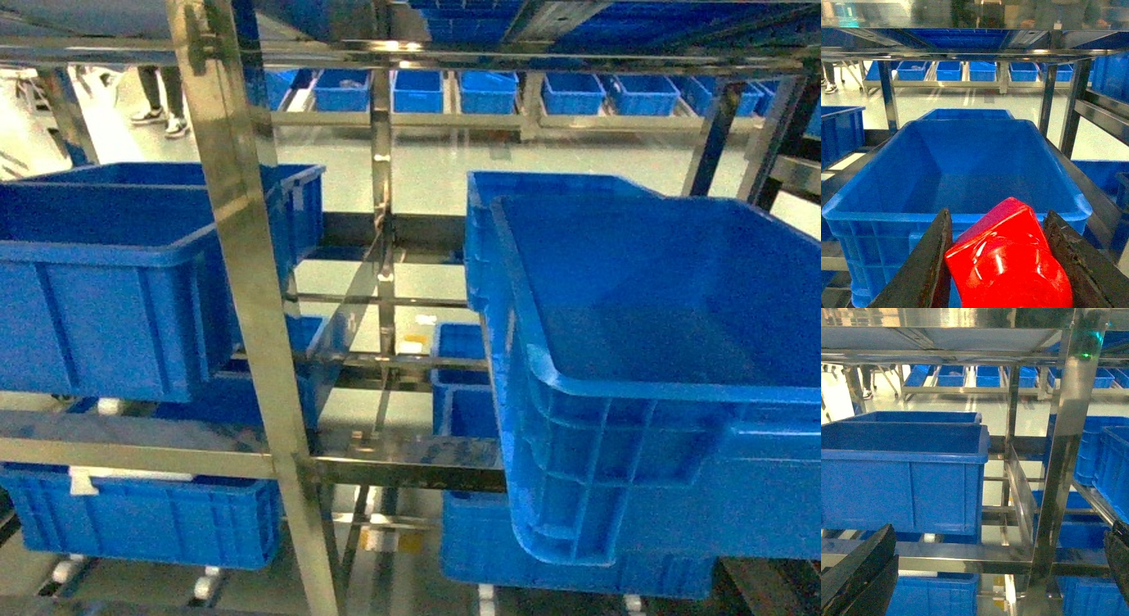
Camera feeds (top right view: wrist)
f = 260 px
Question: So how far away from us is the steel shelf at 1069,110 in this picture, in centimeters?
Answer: 103.2 cm.

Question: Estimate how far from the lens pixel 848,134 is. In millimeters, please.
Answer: 1034 mm.

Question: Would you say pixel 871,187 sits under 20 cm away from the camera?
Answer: No.

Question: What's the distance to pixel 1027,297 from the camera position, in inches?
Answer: 2.6 in.

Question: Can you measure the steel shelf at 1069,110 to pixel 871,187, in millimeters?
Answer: 854 mm.

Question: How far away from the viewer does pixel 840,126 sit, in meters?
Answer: 0.961 m.

